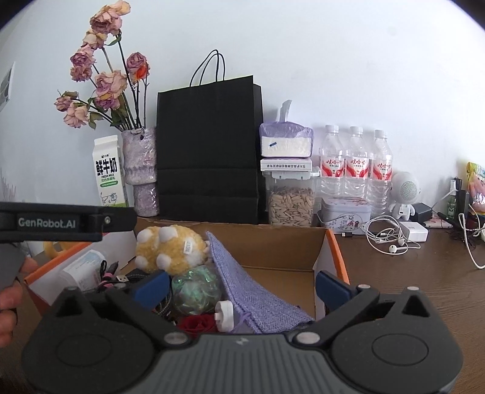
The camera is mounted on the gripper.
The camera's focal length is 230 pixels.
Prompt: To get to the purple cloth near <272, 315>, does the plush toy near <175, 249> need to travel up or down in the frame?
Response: Down

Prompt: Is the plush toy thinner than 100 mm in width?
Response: Yes

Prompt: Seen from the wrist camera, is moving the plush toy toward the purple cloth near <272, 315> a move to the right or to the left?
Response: Right

